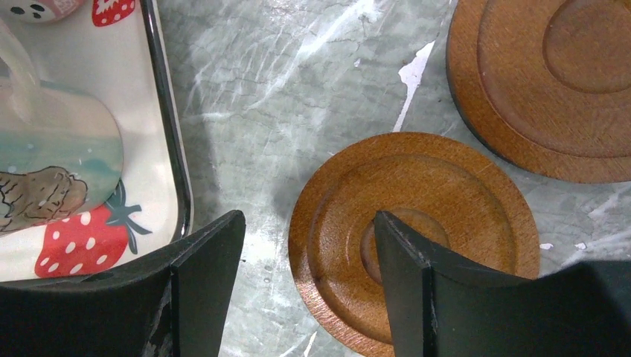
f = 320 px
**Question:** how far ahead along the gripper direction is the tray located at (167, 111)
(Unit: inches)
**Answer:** 1.8 in

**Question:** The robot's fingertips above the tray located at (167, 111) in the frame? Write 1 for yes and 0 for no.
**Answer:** 0

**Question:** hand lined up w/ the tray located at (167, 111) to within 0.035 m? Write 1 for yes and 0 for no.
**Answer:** 0

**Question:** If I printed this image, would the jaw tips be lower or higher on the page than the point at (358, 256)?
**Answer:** higher

